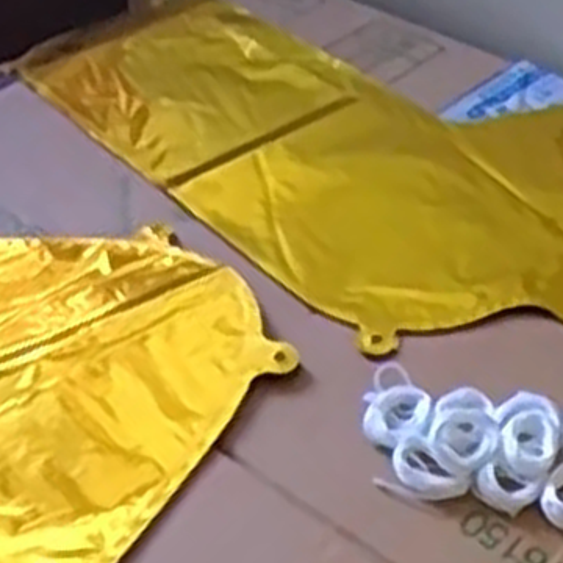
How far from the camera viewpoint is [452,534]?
1.507 ft

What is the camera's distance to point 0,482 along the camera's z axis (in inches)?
18.98

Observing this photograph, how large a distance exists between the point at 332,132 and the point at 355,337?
16.3cm

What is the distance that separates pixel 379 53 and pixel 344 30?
3.7 cm

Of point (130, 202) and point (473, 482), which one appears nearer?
point (473, 482)

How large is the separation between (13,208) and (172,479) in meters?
0.196

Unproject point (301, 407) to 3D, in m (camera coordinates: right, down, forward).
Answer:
(0.008, 0.051, 0.509)

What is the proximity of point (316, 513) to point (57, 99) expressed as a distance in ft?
1.117

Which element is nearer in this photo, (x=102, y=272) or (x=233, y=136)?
(x=102, y=272)

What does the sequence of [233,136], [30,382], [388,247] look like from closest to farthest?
[30,382]
[388,247]
[233,136]

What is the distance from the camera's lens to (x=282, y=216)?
60.1 centimetres

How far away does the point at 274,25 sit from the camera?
2.489ft

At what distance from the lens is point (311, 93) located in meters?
0.699

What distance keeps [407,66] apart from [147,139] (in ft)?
0.535

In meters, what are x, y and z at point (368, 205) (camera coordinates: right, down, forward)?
(0.042, -0.037, 0.601)

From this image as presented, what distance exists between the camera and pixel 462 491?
469 mm

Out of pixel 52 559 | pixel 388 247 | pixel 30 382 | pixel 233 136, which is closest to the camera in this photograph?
pixel 52 559

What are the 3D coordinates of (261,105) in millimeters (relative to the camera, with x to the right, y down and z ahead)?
(-11, -98, 684)

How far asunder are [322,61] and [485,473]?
0.330 m

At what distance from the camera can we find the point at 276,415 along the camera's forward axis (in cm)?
50.6

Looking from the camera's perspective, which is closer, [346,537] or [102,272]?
[346,537]

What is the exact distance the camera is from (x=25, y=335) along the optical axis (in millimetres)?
546

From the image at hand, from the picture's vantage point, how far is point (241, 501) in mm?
474
